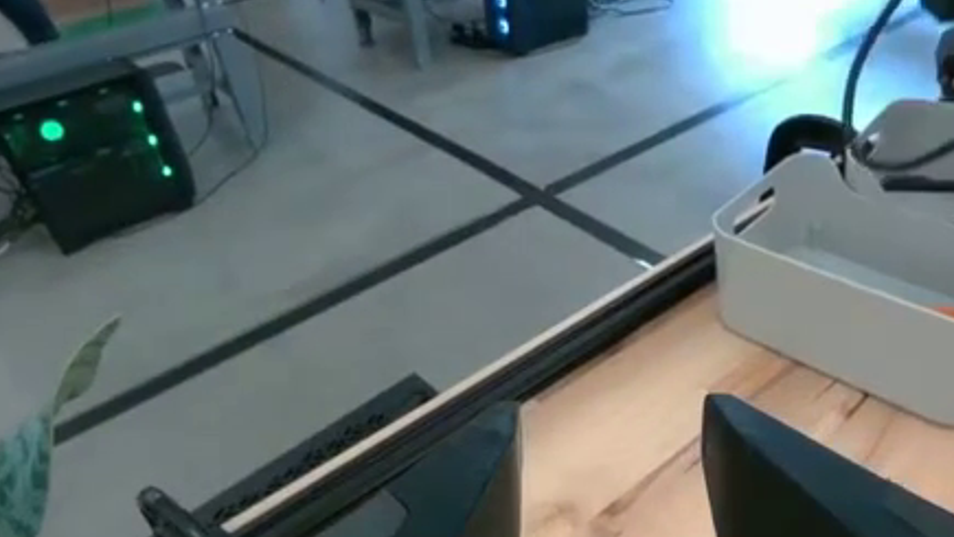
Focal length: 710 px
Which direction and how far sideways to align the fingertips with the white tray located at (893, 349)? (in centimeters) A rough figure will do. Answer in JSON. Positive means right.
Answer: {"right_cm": 19}
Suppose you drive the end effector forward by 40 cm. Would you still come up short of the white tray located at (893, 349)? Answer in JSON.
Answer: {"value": false}
